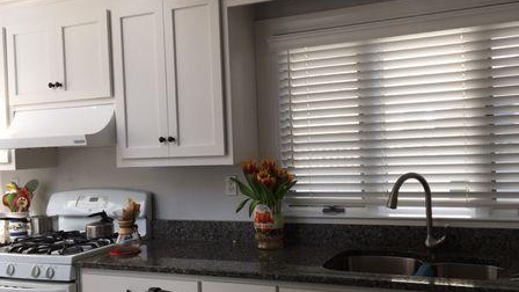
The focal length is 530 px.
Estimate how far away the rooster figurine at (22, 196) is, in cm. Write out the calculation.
Opposite edges: (2, 196), (33, 196)
Real size ≈ 19.2 cm
Size in the image = 33 - 2 = 31 px
Distance = focal length · real size / size in the image = 530 · 19.2 / 31 = 328.3 cm
